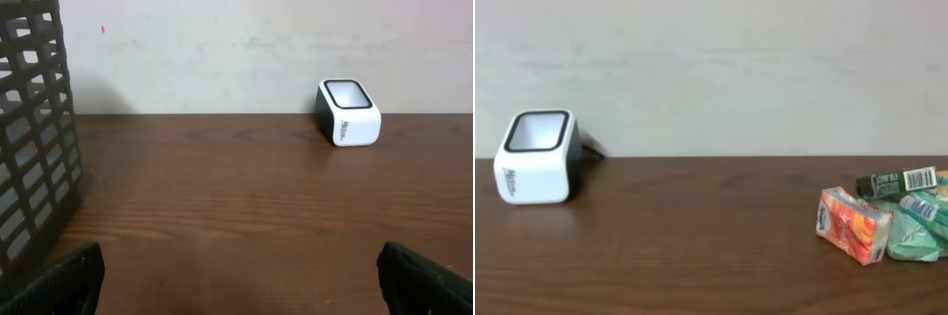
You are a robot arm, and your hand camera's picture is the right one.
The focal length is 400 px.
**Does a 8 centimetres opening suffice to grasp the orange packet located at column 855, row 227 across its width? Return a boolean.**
true

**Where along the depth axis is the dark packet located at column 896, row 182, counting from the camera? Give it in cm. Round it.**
39 centimetres

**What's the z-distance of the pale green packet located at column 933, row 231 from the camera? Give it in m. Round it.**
0.36 metres

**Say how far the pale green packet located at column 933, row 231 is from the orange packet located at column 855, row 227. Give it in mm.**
72 millimetres

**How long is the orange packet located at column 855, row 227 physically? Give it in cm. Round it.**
7 centimetres

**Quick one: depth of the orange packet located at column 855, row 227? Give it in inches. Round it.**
14 inches

